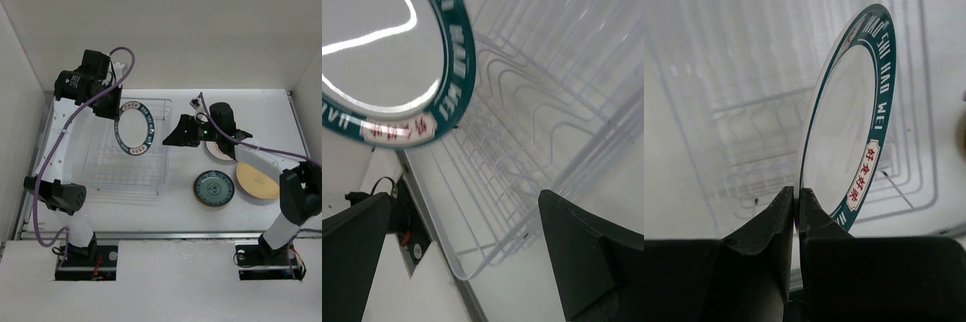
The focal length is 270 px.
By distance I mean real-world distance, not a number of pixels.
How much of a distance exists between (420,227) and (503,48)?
1.232ft

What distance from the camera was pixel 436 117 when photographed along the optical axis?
0.20 metres

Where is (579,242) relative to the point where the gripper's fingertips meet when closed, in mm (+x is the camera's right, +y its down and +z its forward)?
(45, 8, -55)

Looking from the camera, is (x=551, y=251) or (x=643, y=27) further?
(x=643, y=27)

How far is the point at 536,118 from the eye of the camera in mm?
353

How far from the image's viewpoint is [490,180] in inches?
15.80

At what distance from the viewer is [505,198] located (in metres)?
0.38

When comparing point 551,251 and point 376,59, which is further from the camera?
point 376,59

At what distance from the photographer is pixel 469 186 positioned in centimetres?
44.4

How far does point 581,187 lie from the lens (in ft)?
0.97

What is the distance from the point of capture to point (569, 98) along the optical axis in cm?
31.9

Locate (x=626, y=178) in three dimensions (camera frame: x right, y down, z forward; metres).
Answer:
(0.141, 0.017, 0.262)

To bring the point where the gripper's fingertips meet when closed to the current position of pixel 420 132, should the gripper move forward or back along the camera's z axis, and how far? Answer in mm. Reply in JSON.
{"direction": "forward", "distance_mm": 70}

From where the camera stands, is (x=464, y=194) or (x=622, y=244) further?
(x=464, y=194)

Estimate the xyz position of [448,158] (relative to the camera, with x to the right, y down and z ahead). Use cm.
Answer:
(-6.5, -0.4, 49.8)

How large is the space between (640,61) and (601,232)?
24.4 cm

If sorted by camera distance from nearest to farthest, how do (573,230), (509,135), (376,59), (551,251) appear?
(573,230)
(551,251)
(376,59)
(509,135)

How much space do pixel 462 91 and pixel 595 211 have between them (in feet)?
0.65

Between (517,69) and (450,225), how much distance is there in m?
0.28

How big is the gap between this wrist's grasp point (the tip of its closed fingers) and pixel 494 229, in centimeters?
25.4

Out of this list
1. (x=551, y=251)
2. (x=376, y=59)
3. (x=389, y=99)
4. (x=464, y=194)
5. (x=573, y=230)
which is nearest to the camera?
(x=573, y=230)

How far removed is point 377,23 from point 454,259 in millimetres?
382

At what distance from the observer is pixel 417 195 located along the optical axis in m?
0.57

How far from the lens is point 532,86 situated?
35.8 cm

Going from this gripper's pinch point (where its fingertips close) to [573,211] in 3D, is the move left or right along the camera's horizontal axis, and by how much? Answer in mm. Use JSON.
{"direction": "right", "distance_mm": 47}

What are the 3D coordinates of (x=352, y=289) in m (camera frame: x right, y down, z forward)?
(-0.051, 0.051, 0.101)

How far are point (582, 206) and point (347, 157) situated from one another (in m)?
0.70
